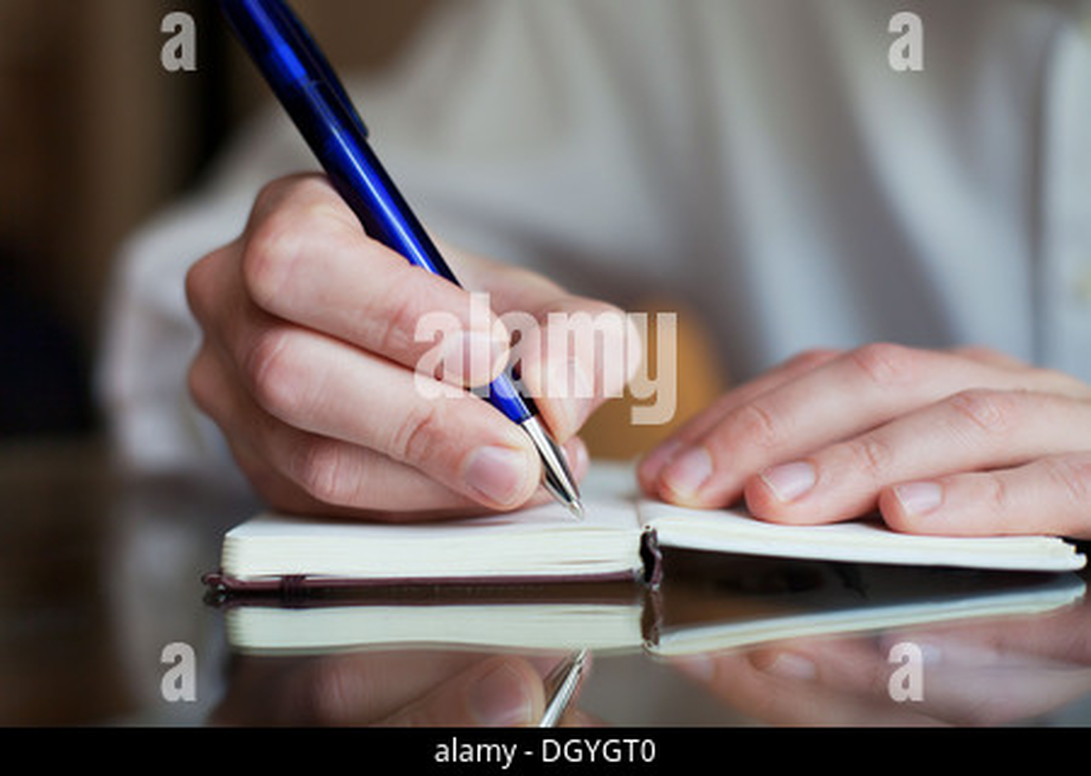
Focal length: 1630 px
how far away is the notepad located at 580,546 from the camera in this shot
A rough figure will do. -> 13 inches
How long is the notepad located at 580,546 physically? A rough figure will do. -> 7 inches
